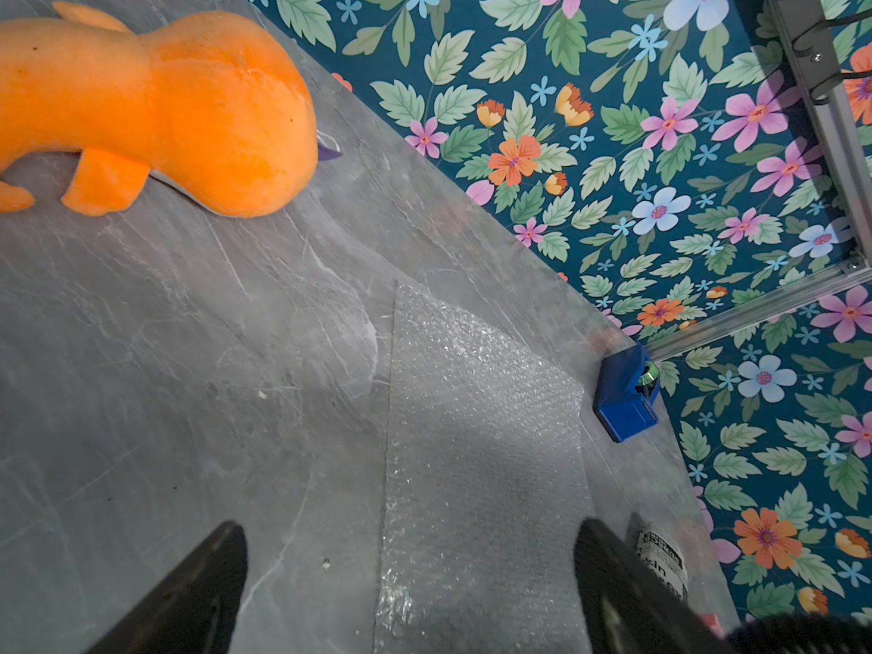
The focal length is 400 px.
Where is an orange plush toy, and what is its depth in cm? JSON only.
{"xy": [114, 101], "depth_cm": 21.2}
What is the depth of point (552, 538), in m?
0.389
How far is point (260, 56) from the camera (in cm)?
24.3
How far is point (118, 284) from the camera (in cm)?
22.9
